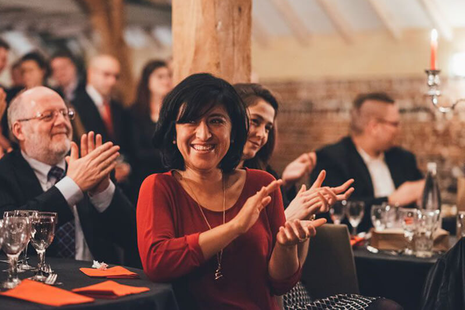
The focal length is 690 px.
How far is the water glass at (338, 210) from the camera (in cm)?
359.6
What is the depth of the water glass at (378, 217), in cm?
356.4
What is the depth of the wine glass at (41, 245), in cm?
231.8
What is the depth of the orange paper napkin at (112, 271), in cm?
229.9
